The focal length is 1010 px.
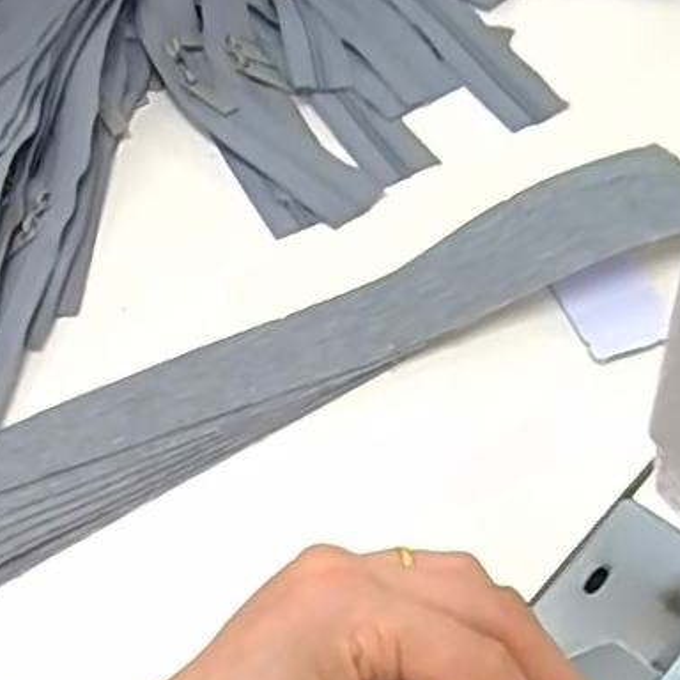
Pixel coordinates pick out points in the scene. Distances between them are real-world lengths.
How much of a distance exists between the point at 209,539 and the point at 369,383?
84 millimetres

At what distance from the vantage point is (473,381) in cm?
39.9

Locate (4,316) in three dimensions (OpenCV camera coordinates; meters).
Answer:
(-0.139, -0.010, 0.408)

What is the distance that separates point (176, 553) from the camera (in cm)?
37.5

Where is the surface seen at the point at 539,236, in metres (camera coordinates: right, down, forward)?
(0.077, -0.040, 0.394)

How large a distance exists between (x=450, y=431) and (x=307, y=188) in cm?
12.6

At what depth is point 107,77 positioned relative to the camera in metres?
0.486

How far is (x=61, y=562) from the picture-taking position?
13.76 inches

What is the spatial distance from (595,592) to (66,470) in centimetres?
18.4

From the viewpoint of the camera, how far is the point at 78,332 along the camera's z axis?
0.411 meters

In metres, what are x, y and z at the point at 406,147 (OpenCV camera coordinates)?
(0.030, -0.088, 0.462)

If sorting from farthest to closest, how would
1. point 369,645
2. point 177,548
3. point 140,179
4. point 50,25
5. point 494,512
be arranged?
point 50,25
point 140,179
point 494,512
point 177,548
point 369,645

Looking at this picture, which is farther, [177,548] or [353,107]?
[353,107]

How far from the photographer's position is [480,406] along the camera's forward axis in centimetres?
40.5

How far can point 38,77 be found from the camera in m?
0.493

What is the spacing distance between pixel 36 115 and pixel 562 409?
278mm

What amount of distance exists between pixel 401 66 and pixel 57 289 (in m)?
0.201

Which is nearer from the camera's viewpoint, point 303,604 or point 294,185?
point 303,604

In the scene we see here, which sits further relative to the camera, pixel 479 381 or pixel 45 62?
pixel 45 62

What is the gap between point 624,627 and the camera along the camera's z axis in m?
0.314

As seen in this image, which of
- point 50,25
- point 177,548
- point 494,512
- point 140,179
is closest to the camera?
point 177,548

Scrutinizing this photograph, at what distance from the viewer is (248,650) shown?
0.248m

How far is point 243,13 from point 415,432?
9.97 inches
